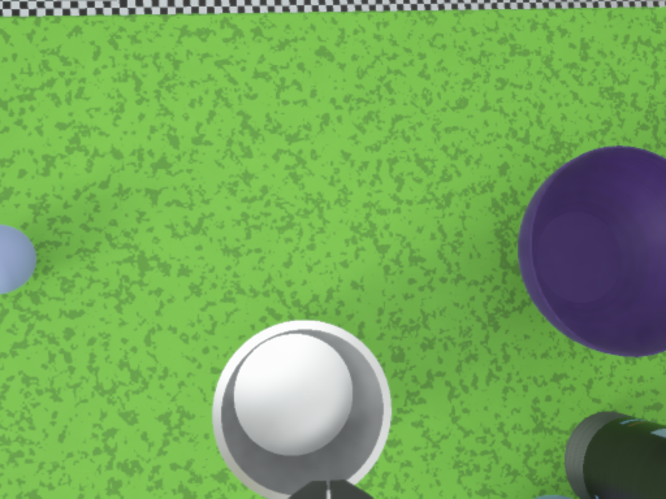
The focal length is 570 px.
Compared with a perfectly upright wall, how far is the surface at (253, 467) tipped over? 5 deg.
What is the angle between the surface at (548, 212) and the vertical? 51 deg.
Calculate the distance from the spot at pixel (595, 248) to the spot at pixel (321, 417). 153mm.
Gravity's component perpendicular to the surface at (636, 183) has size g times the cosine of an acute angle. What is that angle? 59 deg.
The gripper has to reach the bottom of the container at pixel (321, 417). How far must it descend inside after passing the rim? 40mm.
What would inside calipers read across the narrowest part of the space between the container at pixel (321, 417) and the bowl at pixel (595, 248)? 73mm.
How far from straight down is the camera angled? 11 deg.
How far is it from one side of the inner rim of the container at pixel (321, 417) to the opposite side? 59mm.
